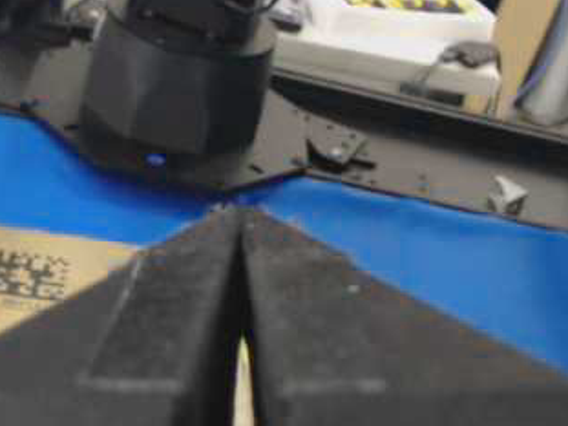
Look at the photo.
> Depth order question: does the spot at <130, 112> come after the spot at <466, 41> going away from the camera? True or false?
False.
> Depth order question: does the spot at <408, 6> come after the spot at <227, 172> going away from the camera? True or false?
True.
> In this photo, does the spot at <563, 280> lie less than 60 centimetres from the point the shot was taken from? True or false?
False.
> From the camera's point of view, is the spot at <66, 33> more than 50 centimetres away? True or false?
True.
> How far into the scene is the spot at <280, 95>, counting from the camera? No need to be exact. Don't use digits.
Ninety-four centimetres.
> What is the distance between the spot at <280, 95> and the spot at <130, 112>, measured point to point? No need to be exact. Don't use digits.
Eighteen centimetres.
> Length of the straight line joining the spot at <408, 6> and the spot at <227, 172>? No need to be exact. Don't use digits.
Fifty-six centimetres.
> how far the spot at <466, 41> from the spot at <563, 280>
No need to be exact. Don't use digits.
Fifty-three centimetres.
